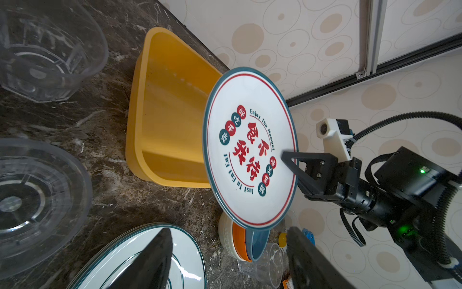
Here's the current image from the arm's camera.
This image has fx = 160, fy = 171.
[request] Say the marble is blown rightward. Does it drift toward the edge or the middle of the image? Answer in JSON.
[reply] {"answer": "the middle"}
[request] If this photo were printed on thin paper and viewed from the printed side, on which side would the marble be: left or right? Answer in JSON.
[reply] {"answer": "left"}
